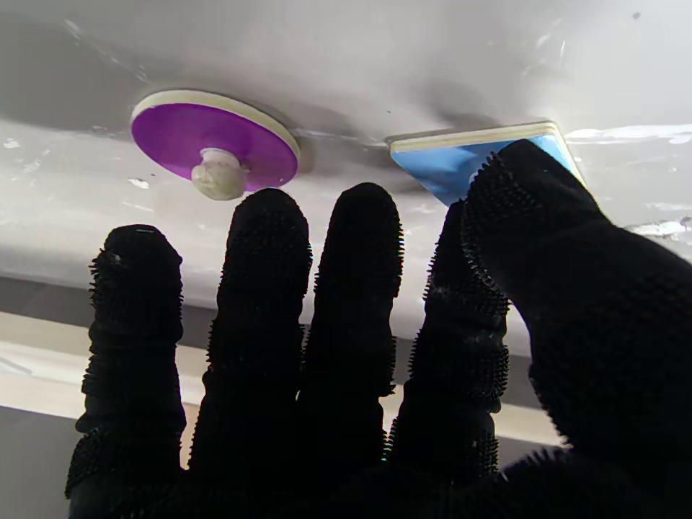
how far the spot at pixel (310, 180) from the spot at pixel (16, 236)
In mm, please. 225
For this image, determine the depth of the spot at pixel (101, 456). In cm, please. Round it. 9
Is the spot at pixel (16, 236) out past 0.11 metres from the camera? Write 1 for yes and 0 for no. 1
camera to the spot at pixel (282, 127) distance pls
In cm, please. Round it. 9
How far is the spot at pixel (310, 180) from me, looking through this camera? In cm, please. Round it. 12
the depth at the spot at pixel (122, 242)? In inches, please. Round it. 4
